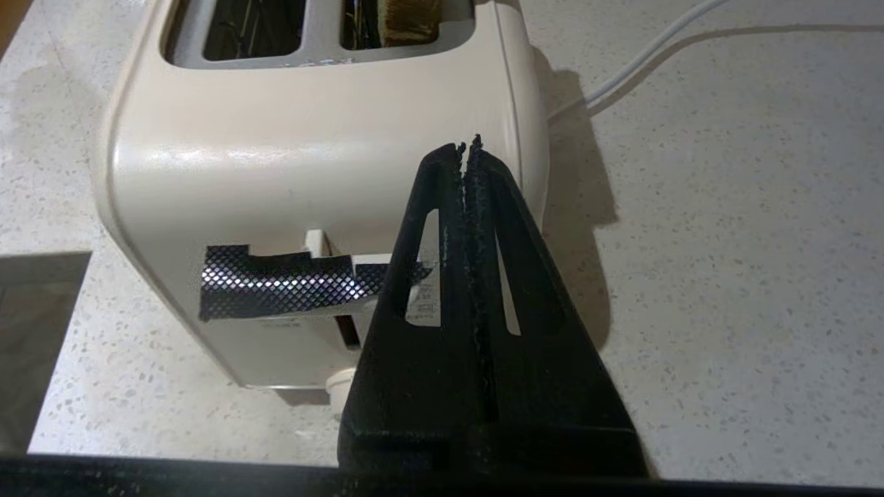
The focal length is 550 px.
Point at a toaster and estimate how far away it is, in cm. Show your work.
Location: (274, 124)
Endpoints: (99, 139), (547, 139)
Size in the image = 547 - 99 = 448 px
Actual size: about 11.9 cm
Distance from the camera = focal length * actual size / size in the image = 550 * 11.9 / 448 = 14.6 cm
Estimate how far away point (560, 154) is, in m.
0.35
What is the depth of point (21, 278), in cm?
34.4
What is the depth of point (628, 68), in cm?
38.5
